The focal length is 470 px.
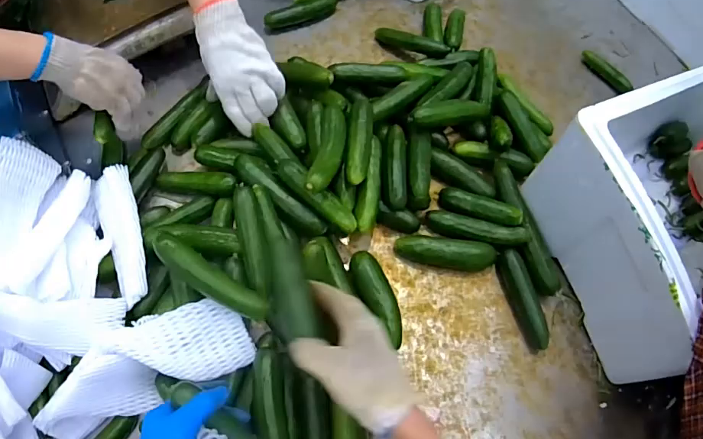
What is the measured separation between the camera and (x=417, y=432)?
1.146 ft

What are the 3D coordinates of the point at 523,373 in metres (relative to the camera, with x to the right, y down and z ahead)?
(0.219, 0.178, 0.530)

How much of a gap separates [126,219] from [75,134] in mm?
275

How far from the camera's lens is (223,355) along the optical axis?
46.3 cm

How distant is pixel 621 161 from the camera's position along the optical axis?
1.395 ft

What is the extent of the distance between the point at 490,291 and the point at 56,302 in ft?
1.682

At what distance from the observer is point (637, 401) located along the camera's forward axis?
0.533 metres

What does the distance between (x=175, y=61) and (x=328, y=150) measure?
1.107ft

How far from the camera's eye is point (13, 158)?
41.4 cm

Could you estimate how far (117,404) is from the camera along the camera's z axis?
0.438 meters

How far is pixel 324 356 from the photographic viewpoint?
0.372 metres

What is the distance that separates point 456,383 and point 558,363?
148 mm

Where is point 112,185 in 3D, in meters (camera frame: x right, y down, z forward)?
(-0.274, -0.046, 0.495)

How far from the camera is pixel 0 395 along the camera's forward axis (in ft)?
1.097

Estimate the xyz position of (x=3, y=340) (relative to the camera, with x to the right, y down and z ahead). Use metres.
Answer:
(-0.381, 0.124, 0.399)

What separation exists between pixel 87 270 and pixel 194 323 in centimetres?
14.4

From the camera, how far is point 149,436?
0.328 meters
